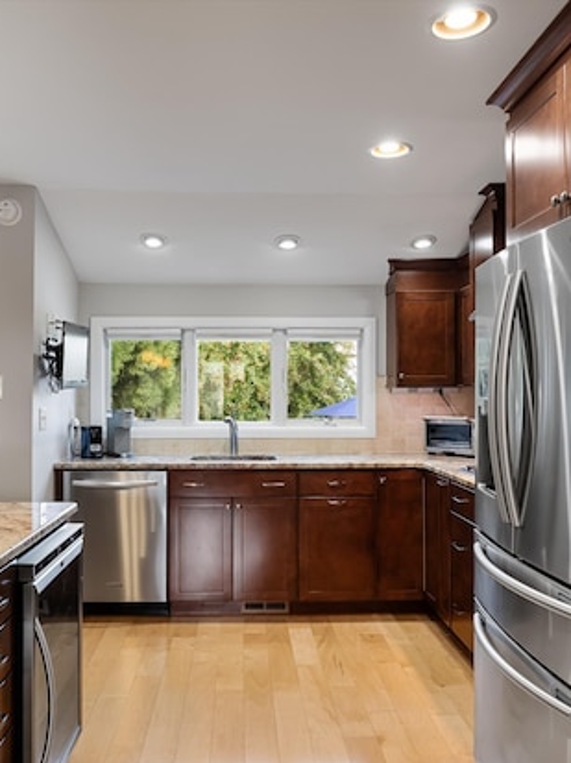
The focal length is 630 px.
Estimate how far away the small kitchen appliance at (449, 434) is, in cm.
402.7
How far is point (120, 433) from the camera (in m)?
4.12
